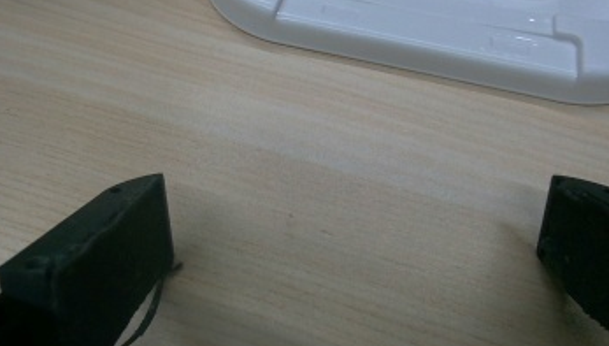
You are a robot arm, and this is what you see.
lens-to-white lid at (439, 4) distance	12.5 cm
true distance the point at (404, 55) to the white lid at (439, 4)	2.5 cm
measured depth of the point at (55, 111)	11.9 cm
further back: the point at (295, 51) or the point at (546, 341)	the point at (295, 51)
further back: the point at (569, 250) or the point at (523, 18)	the point at (523, 18)
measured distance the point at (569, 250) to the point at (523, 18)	8.1 cm
